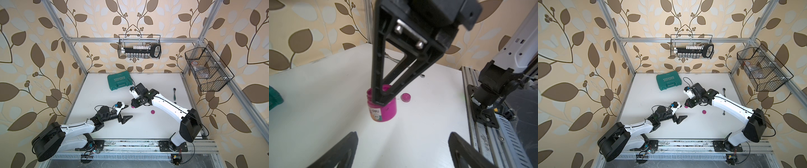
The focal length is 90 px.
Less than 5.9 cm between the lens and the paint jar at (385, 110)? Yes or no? No
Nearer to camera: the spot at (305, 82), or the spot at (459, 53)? spot at (305, 82)
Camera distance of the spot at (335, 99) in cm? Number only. 30.1
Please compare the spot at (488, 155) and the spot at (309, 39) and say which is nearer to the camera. spot at (488, 155)
